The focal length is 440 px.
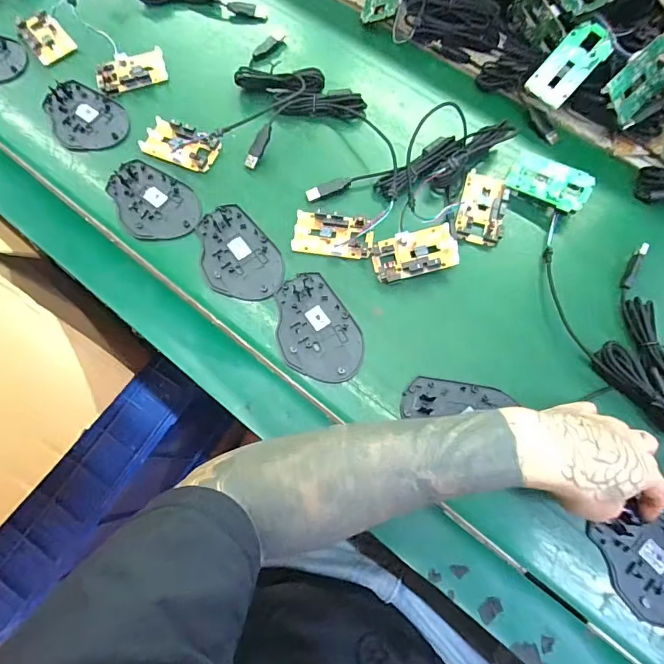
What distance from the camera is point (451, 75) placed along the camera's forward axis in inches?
20.34

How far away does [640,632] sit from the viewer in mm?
335

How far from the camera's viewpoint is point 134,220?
45.1cm

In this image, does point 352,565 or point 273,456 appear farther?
point 352,565

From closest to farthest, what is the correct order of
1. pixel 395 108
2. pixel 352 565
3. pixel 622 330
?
pixel 622 330
pixel 352 565
pixel 395 108

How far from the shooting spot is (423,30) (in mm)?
517

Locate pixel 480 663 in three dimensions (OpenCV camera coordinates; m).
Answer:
(0.150, 0.336, 0.442)

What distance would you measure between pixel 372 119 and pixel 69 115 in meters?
0.34

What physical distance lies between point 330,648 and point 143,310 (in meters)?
0.33

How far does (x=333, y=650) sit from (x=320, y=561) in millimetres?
108

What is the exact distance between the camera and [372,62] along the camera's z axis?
524 millimetres

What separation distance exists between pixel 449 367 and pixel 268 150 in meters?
0.30

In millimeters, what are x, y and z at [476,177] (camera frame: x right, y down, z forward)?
(154, -164, 464)

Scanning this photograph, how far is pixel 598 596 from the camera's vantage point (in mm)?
344

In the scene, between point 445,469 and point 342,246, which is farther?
point 342,246

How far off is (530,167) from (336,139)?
0.21 metres

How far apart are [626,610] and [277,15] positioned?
0.71 metres

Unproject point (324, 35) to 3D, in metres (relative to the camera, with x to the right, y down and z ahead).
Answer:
(-0.010, -0.367, 0.539)

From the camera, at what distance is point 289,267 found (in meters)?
0.43

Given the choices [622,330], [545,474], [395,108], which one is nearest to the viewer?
[545,474]

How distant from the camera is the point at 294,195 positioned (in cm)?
46.5

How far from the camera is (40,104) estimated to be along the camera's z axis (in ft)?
1.65
